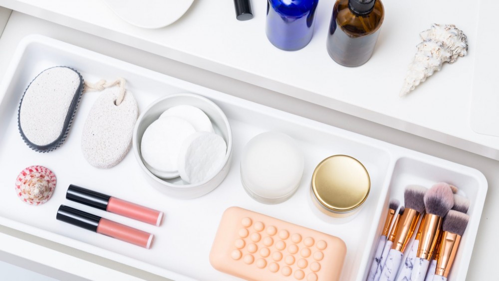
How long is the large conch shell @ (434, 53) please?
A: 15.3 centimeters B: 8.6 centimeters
B
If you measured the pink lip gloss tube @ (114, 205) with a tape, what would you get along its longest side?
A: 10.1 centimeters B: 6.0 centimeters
A
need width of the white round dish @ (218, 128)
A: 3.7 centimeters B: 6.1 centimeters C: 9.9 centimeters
C
